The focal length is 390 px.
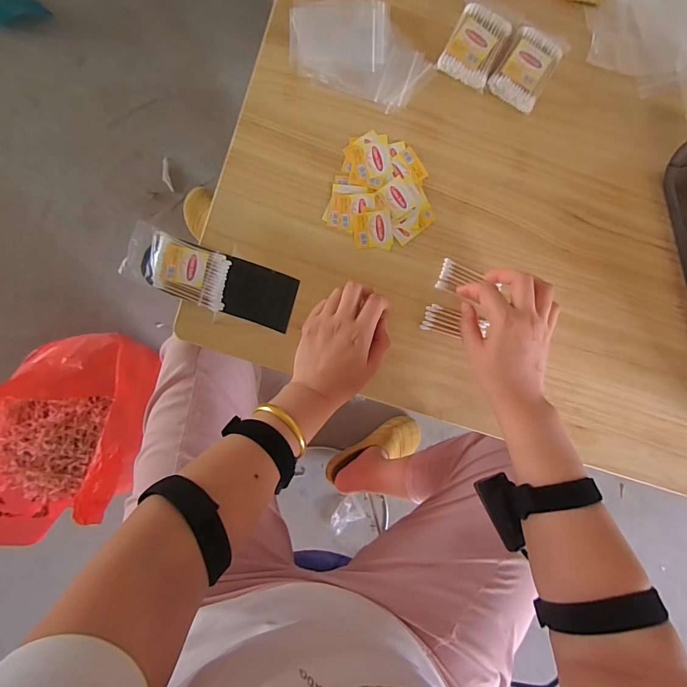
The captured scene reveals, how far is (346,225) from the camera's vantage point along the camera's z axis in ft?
1.436

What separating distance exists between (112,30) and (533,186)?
0.979m

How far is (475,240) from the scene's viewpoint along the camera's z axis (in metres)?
0.449

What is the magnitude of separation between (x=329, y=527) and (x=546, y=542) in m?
0.693

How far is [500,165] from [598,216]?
0.128 meters

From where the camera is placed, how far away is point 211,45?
2.857ft

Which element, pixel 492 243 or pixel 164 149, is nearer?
pixel 492 243

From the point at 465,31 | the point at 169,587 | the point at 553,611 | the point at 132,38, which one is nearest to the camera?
the point at 169,587

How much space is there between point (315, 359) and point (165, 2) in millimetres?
981

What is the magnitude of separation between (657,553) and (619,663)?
1.076 metres

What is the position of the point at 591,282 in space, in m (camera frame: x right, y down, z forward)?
(0.287, -0.070, 0.447)

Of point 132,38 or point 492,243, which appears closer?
point 492,243

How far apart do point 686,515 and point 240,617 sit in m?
1.199

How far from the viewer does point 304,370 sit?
0.414 meters

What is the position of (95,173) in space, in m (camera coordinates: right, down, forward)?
(-0.566, -0.388, 0.885)

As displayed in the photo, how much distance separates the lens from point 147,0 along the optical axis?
0.865 meters

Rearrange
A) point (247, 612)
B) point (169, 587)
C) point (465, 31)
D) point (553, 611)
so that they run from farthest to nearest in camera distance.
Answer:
point (465, 31) → point (247, 612) → point (553, 611) → point (169, 587)

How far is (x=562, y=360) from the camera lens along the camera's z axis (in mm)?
452

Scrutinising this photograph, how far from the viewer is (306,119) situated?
0.434 metres

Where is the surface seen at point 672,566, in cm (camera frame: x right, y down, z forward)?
(88.1, 59.7, 103.6)

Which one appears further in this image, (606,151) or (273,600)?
(606,151)

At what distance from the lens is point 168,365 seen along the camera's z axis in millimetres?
492

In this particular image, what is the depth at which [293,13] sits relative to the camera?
1.388 feet
